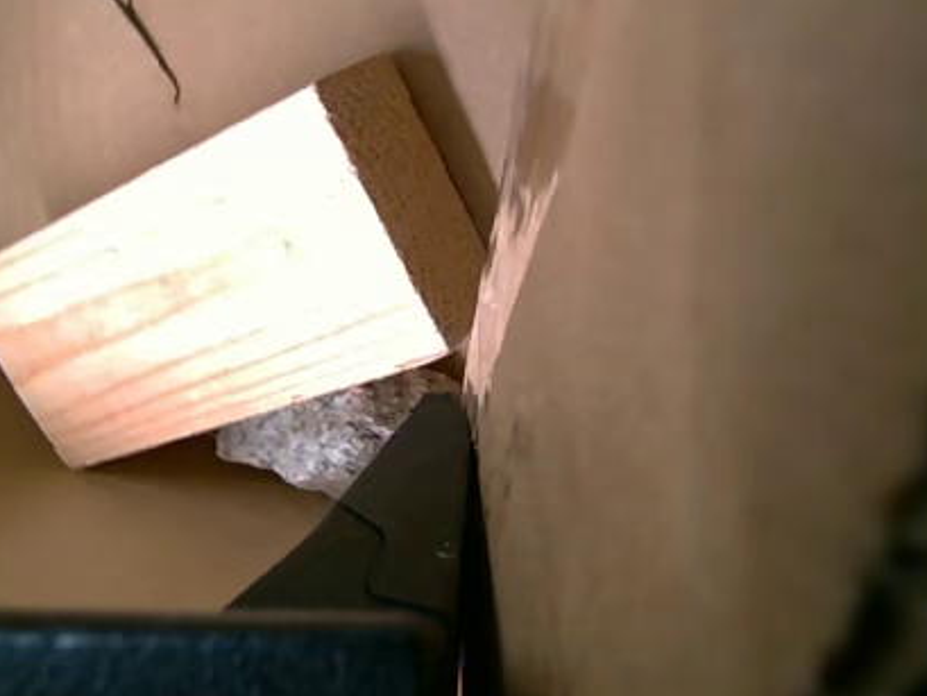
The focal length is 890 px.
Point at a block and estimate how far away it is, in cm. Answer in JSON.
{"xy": [293, 261], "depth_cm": 17.4}
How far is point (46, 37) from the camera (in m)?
0.233
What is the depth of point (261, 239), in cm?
17.4
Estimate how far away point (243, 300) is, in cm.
18.3
